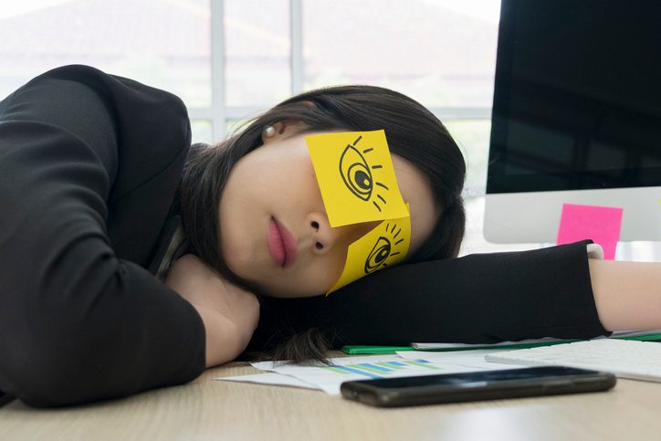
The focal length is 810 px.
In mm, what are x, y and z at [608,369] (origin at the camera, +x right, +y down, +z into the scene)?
(227, 121, 662)

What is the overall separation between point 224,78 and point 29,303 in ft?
10.9

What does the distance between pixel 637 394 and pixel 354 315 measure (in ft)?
1.24

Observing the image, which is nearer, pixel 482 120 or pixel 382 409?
pixel 382 409

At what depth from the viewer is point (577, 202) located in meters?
1.23

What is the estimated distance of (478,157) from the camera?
3971mm

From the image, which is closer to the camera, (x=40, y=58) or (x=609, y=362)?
(x=609, y=362)

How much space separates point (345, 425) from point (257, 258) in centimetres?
41

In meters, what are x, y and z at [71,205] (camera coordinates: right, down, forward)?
(-0.19, -0.01, 0.60)

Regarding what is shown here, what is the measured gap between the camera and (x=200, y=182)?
3.15 ft

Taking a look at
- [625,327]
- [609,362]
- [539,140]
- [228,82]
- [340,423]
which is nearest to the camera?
[340,423]

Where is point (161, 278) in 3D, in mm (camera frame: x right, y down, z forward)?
(-190, 65, 912)

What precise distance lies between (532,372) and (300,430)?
206 mm

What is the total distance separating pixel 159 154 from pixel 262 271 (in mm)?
167

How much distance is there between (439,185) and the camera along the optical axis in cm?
96

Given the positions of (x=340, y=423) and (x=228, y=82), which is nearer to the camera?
(x=340, y=423)

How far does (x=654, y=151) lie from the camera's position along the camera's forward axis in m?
1.22

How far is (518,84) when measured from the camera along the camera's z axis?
1230mm

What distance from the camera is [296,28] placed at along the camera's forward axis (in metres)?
3.89

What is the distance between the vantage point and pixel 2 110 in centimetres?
81

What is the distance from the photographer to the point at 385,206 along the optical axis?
2.78 ft

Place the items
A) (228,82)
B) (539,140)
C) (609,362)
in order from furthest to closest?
(228,82), (539,140), (609,362)

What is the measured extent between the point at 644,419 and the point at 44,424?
38cm
